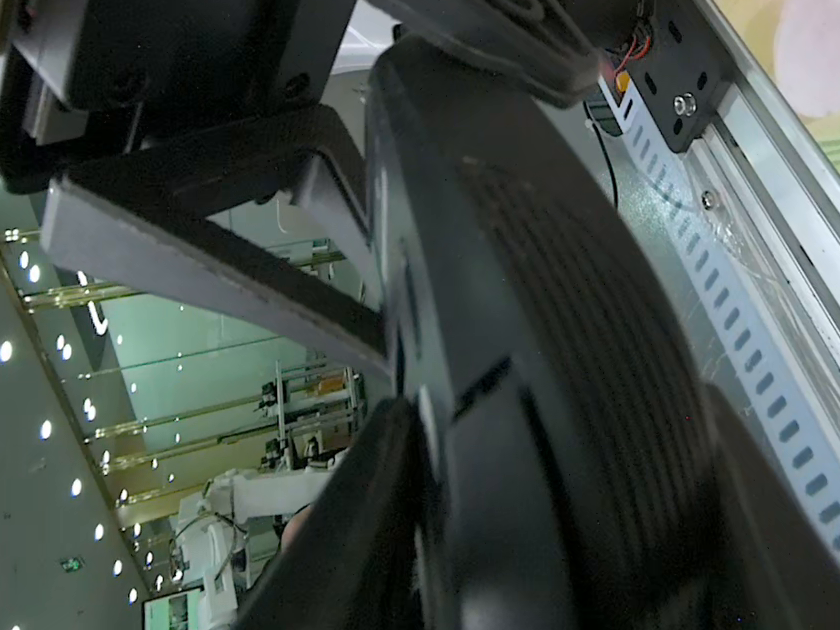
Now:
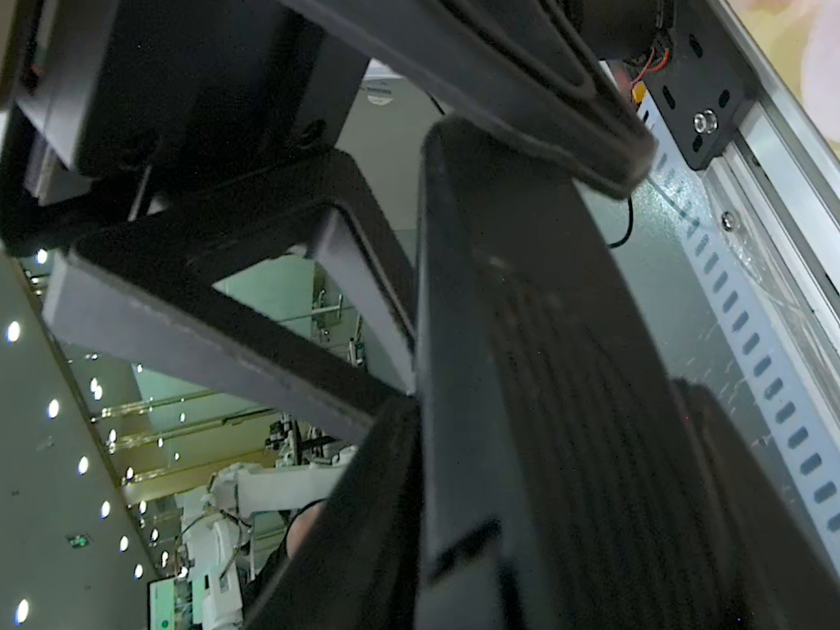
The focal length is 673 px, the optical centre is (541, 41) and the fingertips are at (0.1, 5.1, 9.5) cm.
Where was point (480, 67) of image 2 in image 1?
out of view
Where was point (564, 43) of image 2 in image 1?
out of view
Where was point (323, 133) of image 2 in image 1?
[307, 87]
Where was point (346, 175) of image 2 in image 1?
[329, 125]
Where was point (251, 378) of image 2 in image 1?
[231, 293]
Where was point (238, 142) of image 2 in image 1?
[224, 89]
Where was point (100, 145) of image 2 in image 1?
[89, 79]
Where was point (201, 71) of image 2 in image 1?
[184, 18]
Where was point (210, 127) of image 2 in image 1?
[196, 73]
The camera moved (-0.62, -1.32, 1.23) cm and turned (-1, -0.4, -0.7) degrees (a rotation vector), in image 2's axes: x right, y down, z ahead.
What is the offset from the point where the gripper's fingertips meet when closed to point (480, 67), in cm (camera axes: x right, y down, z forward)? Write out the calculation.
Match in image 1: out of view, so can't triangulate
Estimated depth ≈ 9.6 cm
Right of the camera = (x - centre x) × depth / focal length = (480 - 541) × 9.6 / 673 = -0.9 cm
Down from the camera = (y - centre y) × depth / focal length = (67 - 41) × 9.6 / 673 = 0.4 cm
From the fingertips = (right, down, depth) - fingertips = (-0.9, 0.4, 9.6) - (0.1, 5.1, 9.5) = (-1.0, -4.7, 0.1) cm
If I closed now, would that point be between the fingertips? no
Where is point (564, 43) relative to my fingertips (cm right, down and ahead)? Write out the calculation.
Match in image 1: out of view, so can't triangulate
Estimated depth ≈ 11.4 cm
Right of the camera = (x - centre x) × depth / focal length = (564 - 541) × 11.4 / 673 = 0.4 cm
Down from the camera = (y - centre y) × depth / focal length = (43 - 41) × 11.4 / 673 = 0.0 cm
From the fingertips = (right, down, depth) - fingertips = (0.4, 0.0, 11.4) - (0.1, 5.1, 9.5) = (0.3, -5.1, 1.9) cm
If I closed now, would that point be between the fingertips? no
